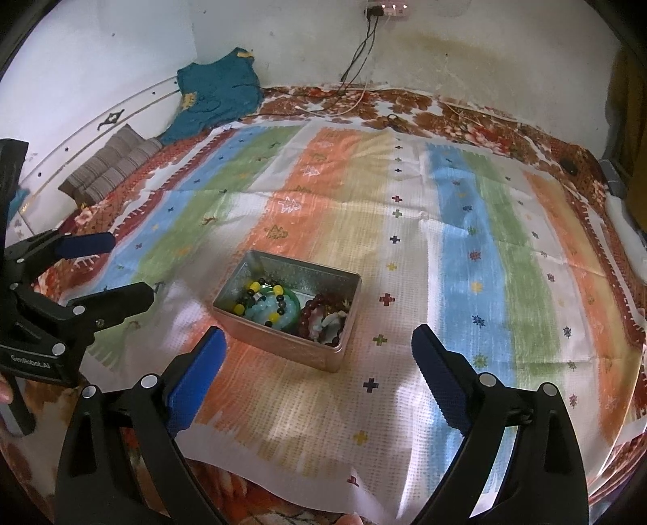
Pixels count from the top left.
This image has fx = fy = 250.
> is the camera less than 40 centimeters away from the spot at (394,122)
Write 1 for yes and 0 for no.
0
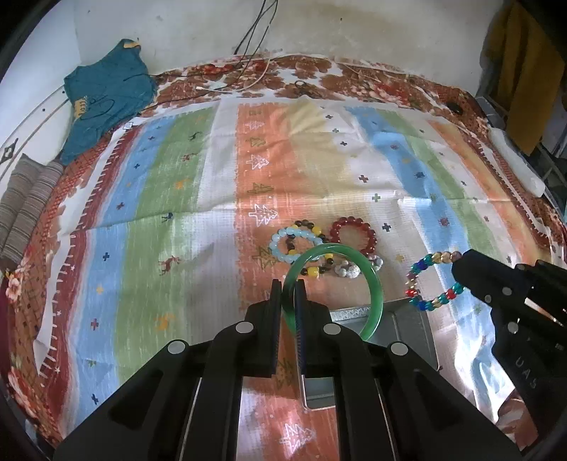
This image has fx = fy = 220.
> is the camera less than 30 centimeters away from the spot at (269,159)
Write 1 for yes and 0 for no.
0
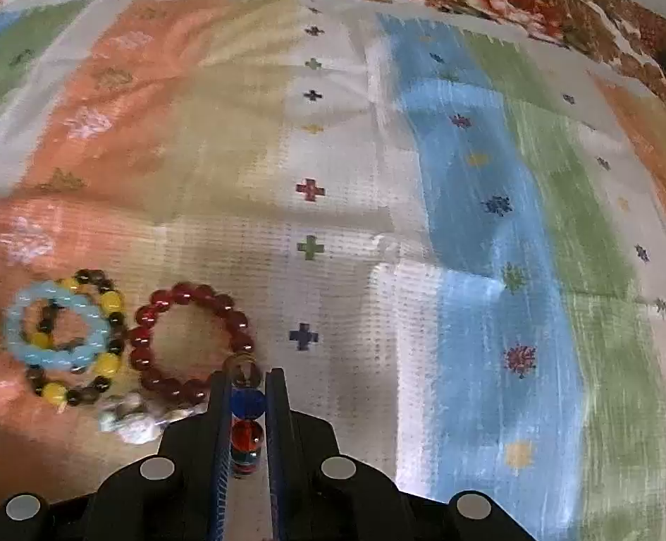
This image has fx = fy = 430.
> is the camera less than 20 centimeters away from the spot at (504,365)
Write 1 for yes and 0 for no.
0
